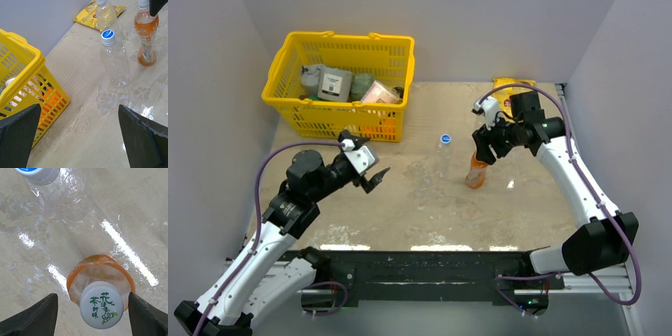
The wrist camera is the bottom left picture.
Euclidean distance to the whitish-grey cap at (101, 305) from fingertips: 30 millimetres
